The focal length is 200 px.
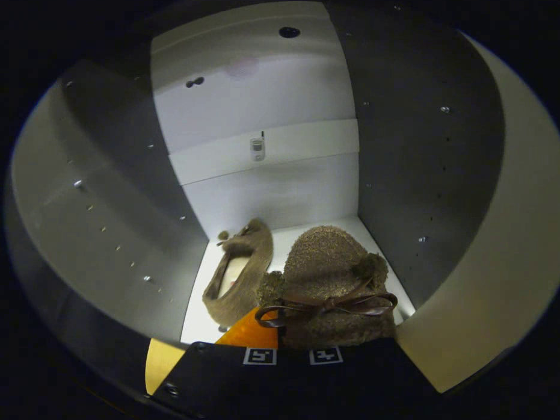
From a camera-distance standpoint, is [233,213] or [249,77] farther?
[233,213]

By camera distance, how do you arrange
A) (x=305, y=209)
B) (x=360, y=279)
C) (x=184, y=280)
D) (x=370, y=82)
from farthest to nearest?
(x=305, y=209), (x=184, y=280), (x=370, y=82), (x=360, y=279)

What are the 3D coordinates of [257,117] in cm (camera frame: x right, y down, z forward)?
(-4.0, -18.0, 29.9)

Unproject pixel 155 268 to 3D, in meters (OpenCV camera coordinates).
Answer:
(-0.185, 0.095, 0.236)

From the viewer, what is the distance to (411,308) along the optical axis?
0.637 feet

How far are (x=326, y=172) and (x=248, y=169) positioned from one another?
0.147m

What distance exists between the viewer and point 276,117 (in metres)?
0.301

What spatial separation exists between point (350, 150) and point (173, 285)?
40.9cm

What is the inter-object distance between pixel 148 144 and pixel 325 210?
375mm

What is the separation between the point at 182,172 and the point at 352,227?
14.41 inches

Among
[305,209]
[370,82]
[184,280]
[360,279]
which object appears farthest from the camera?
[305,209]

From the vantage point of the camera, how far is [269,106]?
0.289 metres

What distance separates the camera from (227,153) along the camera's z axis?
1.094 feet

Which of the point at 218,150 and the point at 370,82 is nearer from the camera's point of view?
the point at 370,82

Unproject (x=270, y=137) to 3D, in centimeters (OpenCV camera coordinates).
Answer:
(-1.8, -14.4, 32.1)

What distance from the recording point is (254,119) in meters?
0.301

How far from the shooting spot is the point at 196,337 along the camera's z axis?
8.53 inches

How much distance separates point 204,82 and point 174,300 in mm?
416

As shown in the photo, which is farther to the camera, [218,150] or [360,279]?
[218,150]

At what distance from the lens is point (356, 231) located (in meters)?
0.375

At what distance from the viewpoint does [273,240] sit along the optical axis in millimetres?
403

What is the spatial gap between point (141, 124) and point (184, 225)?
0.232 meters

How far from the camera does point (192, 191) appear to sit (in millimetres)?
370
